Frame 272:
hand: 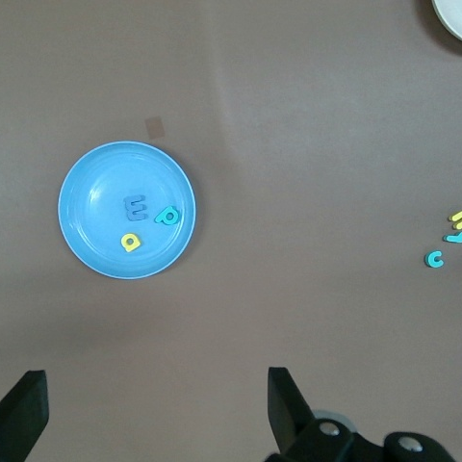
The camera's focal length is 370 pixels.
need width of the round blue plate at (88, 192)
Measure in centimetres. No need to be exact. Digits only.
20

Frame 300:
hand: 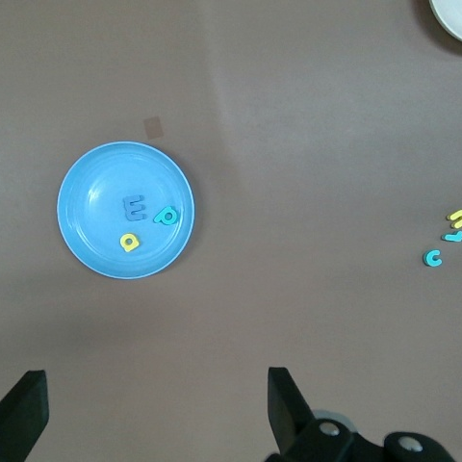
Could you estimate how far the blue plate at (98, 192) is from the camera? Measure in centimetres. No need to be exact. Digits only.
55

